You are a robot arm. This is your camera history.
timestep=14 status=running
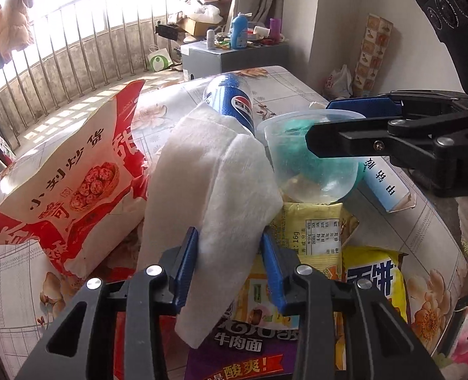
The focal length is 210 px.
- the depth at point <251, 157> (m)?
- 0.124 metres
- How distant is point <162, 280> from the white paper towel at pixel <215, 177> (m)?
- 0.066 metres
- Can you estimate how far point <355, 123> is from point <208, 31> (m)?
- 1.018 metres
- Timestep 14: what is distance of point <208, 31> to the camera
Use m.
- 0.764 metres
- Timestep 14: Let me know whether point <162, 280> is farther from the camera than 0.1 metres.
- No
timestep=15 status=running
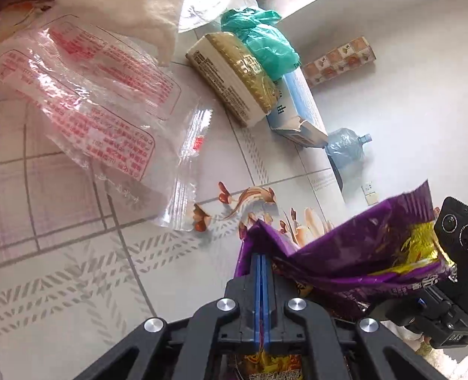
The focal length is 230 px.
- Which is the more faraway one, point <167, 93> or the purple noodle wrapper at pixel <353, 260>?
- Point <167, 93>
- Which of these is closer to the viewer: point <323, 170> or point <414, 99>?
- Point <323, 170>
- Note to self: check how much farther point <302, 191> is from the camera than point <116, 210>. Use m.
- 0.132 metres
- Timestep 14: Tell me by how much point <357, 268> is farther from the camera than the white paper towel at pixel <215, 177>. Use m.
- 0.030 metres
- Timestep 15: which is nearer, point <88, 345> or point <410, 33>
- Point <88, 345>
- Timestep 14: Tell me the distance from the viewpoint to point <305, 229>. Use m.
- 0.121 metres
